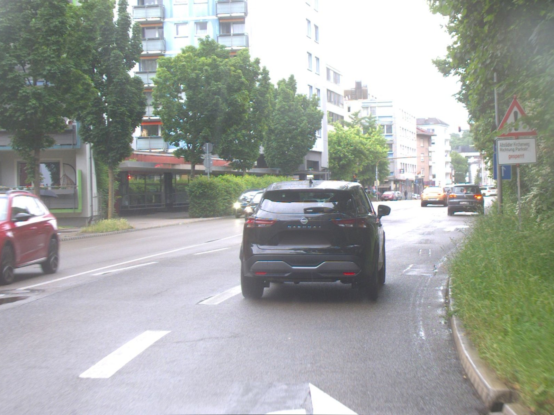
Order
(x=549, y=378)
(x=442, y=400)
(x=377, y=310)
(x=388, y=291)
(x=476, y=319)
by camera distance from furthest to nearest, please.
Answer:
1. (x=388, y=291)
2. (x=377, y=310)
3. (x=476, y=319)
4. (x=442, y=400)
5. (x=549, y=378)

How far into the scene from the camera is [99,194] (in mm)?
52670

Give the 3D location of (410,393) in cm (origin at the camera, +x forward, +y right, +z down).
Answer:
(877, 99, 136)

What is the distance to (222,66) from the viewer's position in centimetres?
6624

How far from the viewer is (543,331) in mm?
8756

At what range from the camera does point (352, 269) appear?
14690 millimetres

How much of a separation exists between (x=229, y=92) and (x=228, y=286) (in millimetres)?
48642

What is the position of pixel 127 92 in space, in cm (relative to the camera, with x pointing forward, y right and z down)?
(4796, -604, -461)

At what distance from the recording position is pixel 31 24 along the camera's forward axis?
132 ft

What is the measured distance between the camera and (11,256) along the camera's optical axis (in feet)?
63.3

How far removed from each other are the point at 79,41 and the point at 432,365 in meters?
33.7

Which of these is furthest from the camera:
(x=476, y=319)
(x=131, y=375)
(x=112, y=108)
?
(x=112, y=108)

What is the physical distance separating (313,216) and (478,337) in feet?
13.7

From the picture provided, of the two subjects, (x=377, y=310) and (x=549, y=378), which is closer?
(x=549, y=378)

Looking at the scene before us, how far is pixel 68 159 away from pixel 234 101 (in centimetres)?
1787

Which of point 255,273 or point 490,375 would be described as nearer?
point 490,375

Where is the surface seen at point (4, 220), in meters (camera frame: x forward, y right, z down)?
(19.60, -4.51, 0.21)

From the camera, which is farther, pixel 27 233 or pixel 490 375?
pixel 27 233

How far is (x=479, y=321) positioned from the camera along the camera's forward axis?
11421 mm

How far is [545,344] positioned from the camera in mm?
8928

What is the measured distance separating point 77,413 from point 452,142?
51.6 ft

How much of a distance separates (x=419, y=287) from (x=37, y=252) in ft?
21.3

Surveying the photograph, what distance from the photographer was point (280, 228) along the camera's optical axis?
14.9 m
